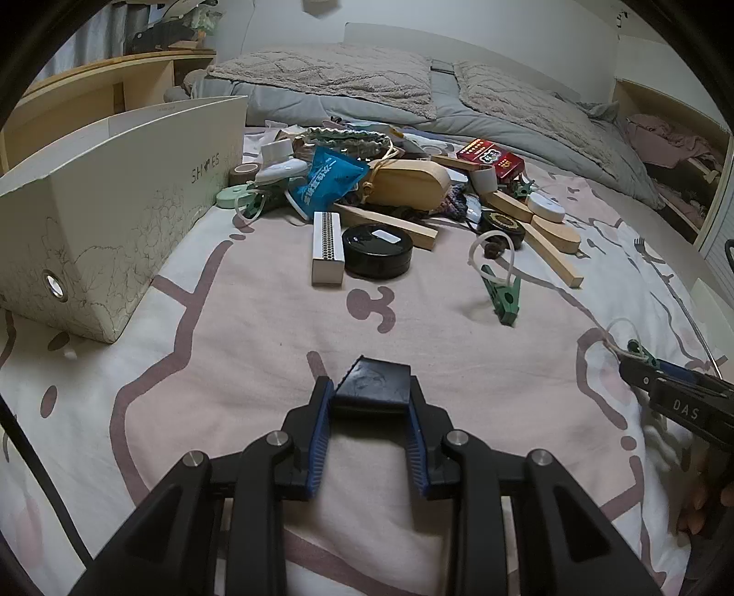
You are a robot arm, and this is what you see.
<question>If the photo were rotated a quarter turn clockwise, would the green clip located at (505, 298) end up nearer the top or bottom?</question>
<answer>Bottom</answer>
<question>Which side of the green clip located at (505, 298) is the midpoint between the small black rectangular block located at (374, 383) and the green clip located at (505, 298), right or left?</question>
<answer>Left</answer>
